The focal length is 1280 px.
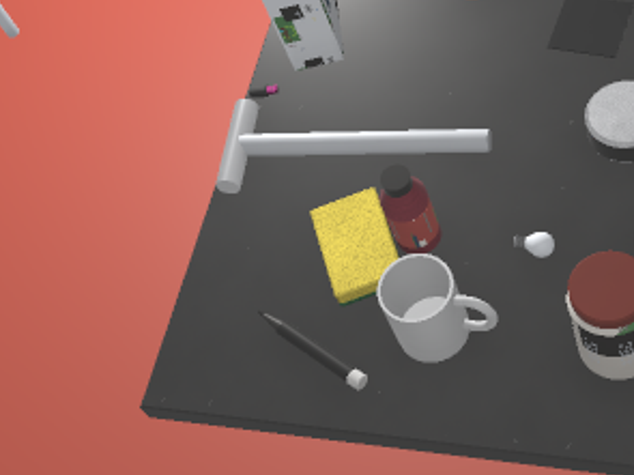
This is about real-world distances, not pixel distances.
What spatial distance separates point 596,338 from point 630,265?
0.233ft

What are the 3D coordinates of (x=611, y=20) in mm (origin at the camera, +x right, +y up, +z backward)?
(327, 241, -1400)

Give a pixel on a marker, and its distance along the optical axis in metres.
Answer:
[317,351], 1.275 metres

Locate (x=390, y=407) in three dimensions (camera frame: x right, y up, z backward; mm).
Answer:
(70, -163, -1240)

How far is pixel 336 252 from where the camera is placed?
4.325 ft

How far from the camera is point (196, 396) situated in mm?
1307

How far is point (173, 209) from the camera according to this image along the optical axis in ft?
8.321

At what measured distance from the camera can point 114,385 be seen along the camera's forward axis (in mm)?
2366

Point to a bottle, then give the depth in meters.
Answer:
(409, 211), 1.252 meters

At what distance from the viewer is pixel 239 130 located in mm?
1435

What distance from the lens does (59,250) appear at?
256.2 cm

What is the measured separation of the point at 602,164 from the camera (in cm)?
131.1

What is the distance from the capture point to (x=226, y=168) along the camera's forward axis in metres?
1.411
